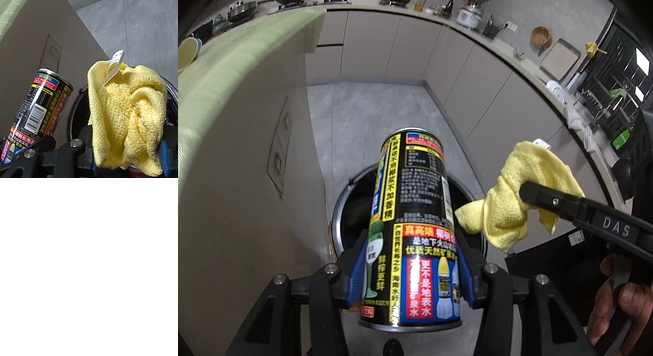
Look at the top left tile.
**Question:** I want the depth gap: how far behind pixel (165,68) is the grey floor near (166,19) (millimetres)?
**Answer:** 149

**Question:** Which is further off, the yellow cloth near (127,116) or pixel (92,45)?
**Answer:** pixel (92,45)

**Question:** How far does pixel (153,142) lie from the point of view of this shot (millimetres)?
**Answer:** 82

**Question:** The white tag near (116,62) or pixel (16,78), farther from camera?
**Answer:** pixel (16,78)

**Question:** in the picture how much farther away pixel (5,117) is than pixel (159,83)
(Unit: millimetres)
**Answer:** 188

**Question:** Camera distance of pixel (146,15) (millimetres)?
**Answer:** 1228

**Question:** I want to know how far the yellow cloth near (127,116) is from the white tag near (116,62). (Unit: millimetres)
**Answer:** 36

